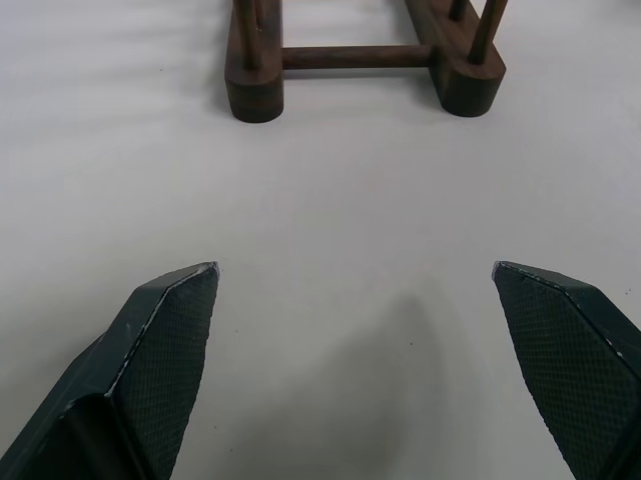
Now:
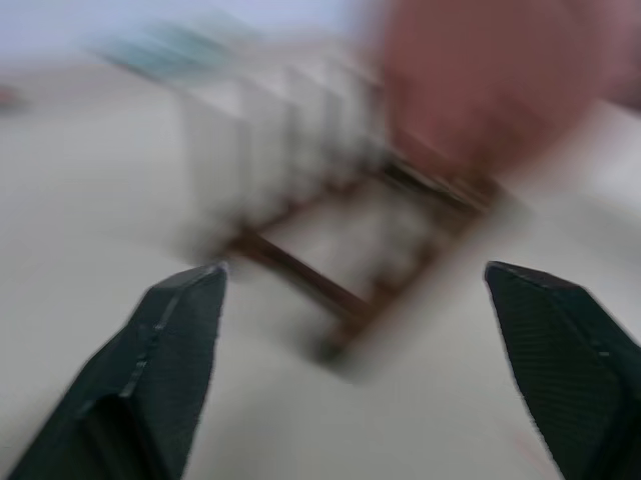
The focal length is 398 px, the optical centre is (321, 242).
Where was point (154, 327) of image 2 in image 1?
on the gripper
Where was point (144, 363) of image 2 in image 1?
on the gripper
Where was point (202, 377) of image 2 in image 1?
on the gripper
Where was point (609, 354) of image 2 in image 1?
on the gripper
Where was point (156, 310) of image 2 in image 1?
on the gripper
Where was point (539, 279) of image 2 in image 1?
on the gripper
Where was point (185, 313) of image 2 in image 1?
on the gripper
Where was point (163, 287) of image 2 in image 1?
on the gripper
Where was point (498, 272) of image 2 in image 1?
on the gripper
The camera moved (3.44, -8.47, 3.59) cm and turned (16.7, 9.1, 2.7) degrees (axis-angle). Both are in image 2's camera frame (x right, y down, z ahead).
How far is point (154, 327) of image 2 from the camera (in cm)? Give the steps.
Match in image 1: it moves with the camera, so can't triangulate
Depth ≈ 6.6 cm
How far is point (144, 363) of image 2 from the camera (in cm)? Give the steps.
Match in image 1: it moves with the camera, so can't triangulate
Depth ≈ 6.1 cm
